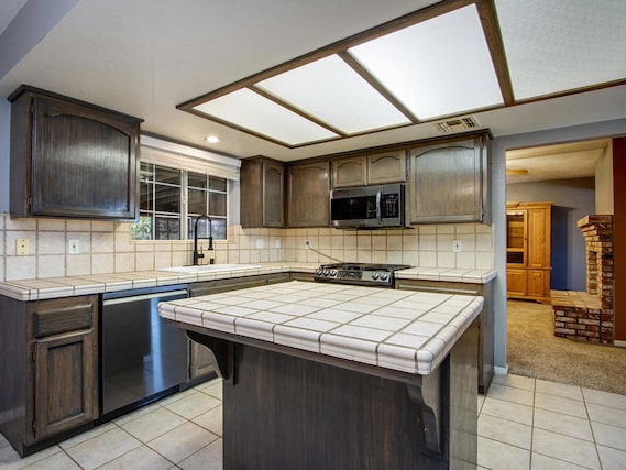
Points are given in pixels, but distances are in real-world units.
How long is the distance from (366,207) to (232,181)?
1.57 meters

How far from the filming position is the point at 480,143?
2926 millimetres

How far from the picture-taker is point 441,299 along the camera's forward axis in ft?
4.88

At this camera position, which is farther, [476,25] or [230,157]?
[230,157]

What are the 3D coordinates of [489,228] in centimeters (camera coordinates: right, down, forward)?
(158, -6, 317)

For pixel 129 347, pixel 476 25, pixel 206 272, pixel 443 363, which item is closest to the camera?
pixel 443 363

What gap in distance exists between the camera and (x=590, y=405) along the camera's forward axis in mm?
2514

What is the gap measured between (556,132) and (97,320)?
143 inches

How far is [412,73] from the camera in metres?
1.87

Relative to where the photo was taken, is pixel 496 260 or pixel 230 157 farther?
pixel 230 157

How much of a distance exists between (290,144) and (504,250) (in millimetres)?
2141

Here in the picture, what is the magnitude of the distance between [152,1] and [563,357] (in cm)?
435

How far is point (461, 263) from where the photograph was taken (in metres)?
3.30

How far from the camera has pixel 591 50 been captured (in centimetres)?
166

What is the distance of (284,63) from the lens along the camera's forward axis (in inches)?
70.5

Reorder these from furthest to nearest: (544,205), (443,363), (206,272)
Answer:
(544,205) > (206,272) > (443,363)

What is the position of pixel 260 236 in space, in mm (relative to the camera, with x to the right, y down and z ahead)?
(-629, 13, 4134)

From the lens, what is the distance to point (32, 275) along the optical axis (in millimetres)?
2277

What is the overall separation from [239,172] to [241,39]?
2.35 metres

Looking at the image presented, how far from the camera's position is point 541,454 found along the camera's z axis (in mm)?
1947

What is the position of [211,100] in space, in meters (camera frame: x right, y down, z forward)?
(-0.66, -0.87, 2.25)

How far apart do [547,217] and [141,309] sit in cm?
689

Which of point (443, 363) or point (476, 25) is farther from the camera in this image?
point (476, 25)
